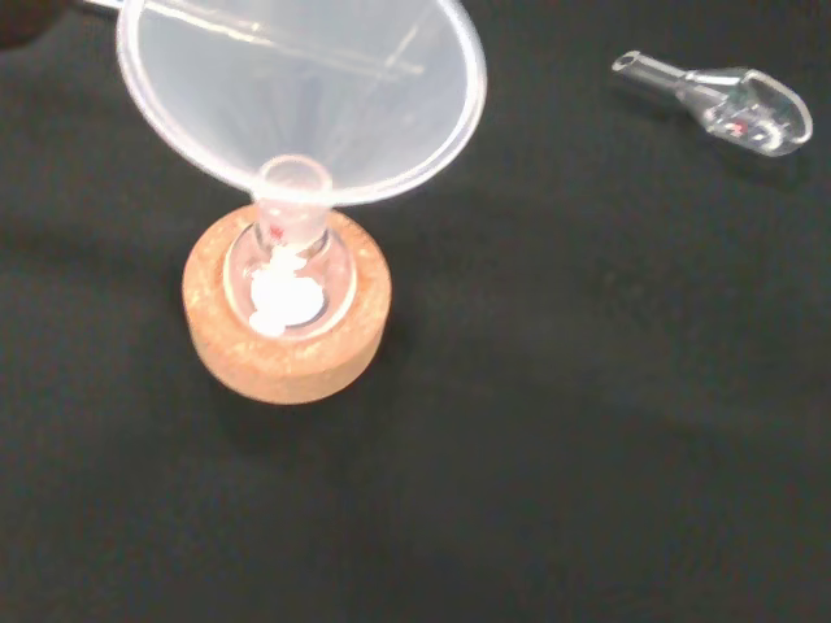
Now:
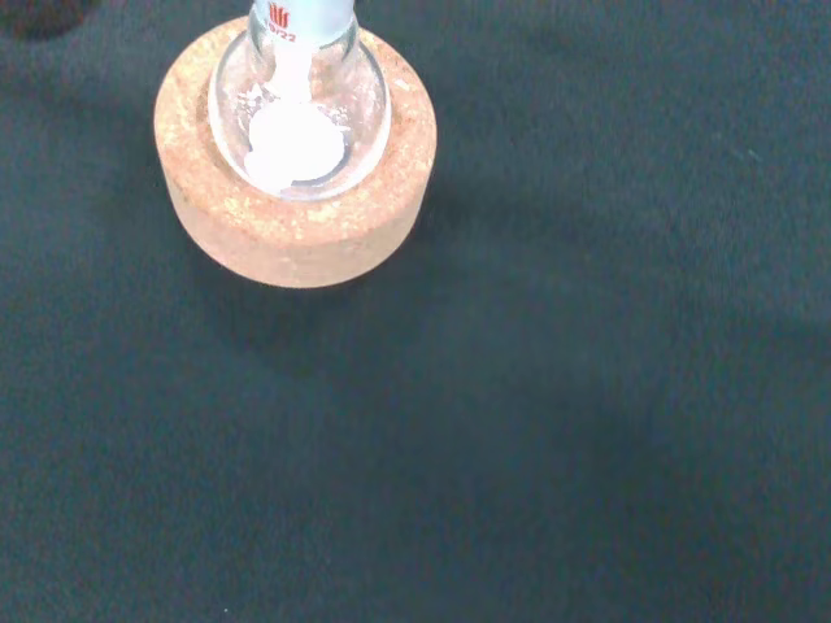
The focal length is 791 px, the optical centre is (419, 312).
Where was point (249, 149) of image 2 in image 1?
[254, 310]
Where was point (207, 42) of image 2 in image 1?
[220, 227]
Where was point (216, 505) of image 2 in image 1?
[229, 573]
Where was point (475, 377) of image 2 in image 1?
[424, 468]
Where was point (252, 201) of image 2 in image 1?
[255, 345]
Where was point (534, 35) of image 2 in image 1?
[467, 201]
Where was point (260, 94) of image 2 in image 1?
[261, 270]
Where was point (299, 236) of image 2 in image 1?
[289, 370]
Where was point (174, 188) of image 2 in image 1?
[198, 337]
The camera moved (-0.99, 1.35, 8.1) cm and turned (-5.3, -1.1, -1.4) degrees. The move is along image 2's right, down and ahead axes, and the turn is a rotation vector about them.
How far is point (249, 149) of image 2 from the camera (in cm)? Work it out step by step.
Same point in image 1: (254, 310)
Lens distortion: small
With the camera's turn undone = (254, 310) rotated by (5.3, 1.1, 1.4) degrees = (270, 233)
Parallax in y = 233 - 149 = 84 px
Pixels from centre = 233 - 312 = -79 px
Depth = (focal length * move down - pixels from centre * move ahead) / parallax = (791 * 1.35 - (-79) * 8.1) / 84 = (1067.85 - (-639.9)) / 84 = 1707.75 / 84 = 20.3 cm
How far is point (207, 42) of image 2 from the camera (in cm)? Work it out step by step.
Same point in image 1: (220, 227)
Lens distortion: small
With the camera's turn undone = (220, 227) rotated by (5.3, 1.1, 1.4) degrees = (236, 148)
Parallax in y = 148 - 42 = 106 px
Pixels from centre = 148 - 312 = -164 px
Depth = (focal length * move down - pixels from centre * move ahead) / parallax = (791 * 1.35 - (-164) * 8.1) / 106 = (1067.85 - (-1328.4)) / 106 = 2396.25 / 106 = 22.6 cm
